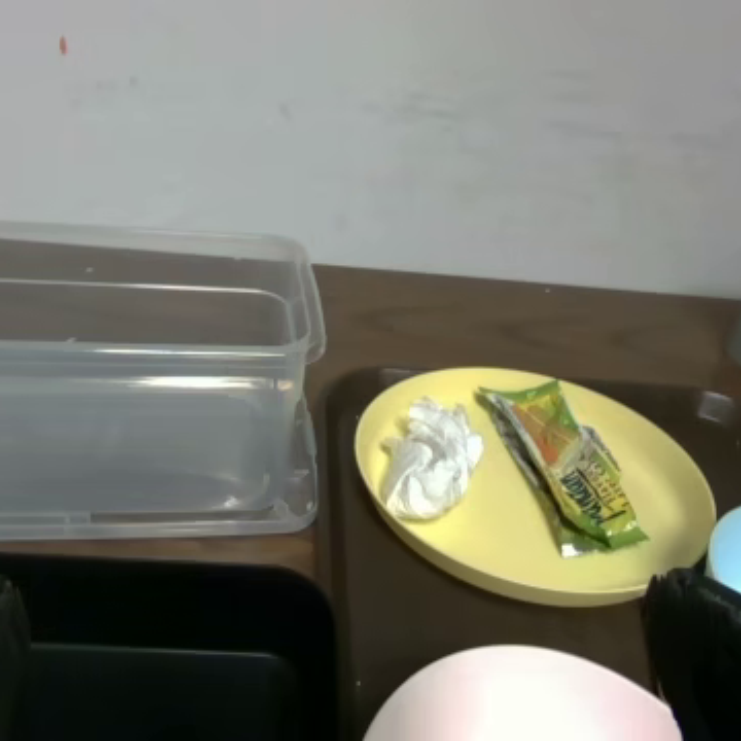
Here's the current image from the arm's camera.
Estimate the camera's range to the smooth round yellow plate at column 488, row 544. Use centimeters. Maybe 32.1cm.
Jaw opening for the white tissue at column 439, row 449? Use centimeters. roughly 4.6cm
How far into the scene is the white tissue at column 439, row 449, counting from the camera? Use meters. That's 0.349m.
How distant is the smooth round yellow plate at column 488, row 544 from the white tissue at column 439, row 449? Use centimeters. 5.4cm or so.
